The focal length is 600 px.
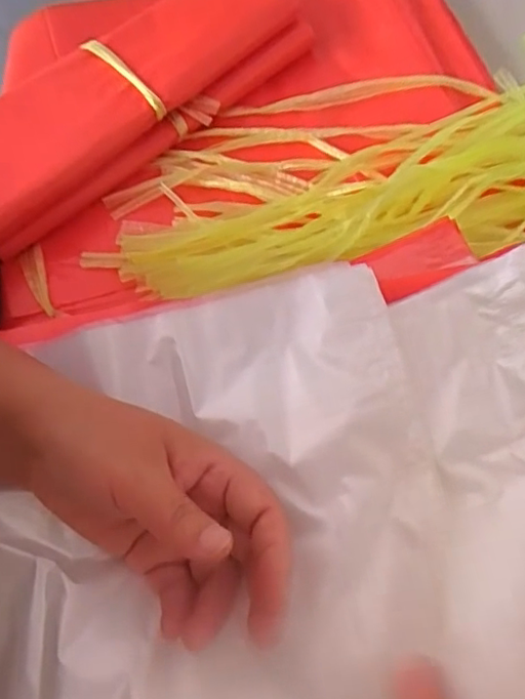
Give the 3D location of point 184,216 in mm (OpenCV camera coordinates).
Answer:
(-67, -112, 507)

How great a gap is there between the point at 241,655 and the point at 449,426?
0.151 meters

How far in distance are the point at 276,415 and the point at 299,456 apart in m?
0.026

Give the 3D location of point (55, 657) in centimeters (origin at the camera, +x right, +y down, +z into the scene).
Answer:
(-10.1, 15.0, 28.1)

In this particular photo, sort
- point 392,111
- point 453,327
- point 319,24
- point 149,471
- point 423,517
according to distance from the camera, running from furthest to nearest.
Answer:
1. point 319,24
2. point 392,111
3. point 453,327
4. point 423,517
5. point 149,471

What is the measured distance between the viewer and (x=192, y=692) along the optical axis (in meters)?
0.272

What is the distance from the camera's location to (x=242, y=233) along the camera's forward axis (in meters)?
0.478

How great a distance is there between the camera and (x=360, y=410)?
31.0 centimetres

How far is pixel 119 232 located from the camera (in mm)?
487

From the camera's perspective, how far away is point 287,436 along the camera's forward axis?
316 millimetres

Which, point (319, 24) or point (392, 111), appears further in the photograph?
point (319, 24)

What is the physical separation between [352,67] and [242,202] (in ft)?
0.746

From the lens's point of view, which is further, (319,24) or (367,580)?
(319,24)

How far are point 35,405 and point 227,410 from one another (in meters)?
0.101

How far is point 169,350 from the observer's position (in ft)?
1.127

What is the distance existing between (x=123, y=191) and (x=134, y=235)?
2.45 inches

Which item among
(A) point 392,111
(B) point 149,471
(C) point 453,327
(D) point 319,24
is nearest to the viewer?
(B) point 149,471

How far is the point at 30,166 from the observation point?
488 mm

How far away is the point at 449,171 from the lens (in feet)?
1.530

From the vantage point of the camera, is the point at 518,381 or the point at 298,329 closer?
the point at 518,381

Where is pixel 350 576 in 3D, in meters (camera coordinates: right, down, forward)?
(0.042, 0.110, 0.290)

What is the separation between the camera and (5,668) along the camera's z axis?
28.6 centimetres

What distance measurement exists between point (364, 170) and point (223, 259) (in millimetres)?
138
